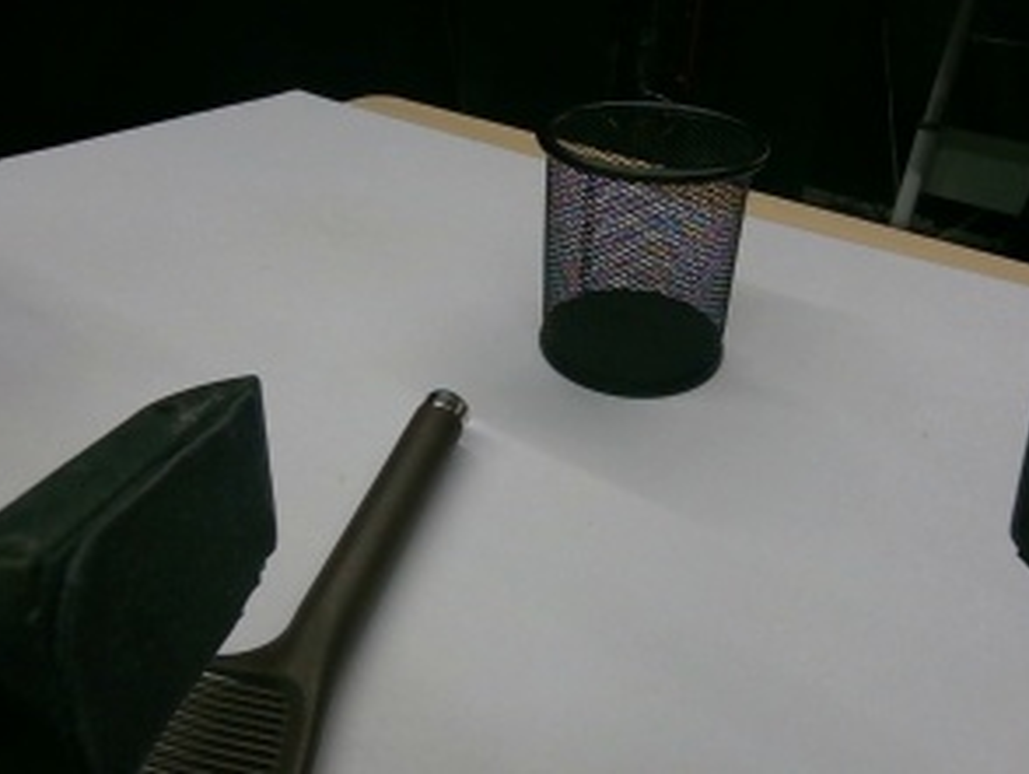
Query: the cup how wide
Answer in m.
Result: 0.076
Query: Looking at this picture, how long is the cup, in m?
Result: 0.128
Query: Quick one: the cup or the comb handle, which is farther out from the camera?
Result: cup
